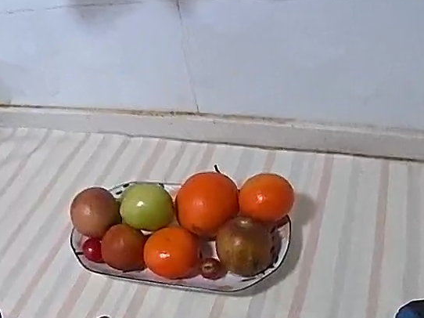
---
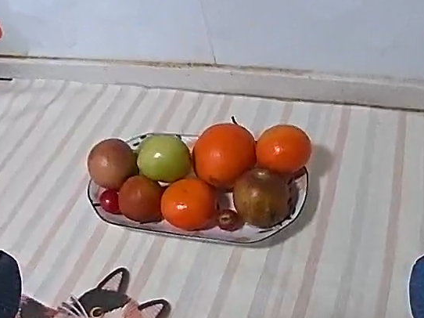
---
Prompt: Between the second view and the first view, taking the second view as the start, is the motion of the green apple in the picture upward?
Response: no

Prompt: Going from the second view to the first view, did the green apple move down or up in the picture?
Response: down

